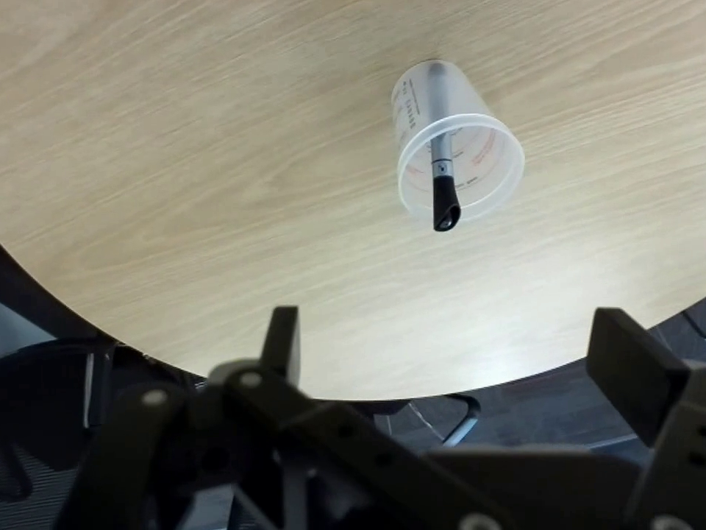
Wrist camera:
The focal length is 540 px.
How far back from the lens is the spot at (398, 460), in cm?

8.5 centimetres.

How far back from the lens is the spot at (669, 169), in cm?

55.8 centimetres.

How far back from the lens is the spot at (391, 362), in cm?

77.9 centimetres.

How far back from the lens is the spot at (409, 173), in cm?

41.8 centimetres.

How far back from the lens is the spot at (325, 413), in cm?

9.6 centimetres.

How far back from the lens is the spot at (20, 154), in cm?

46.2 centimetres.

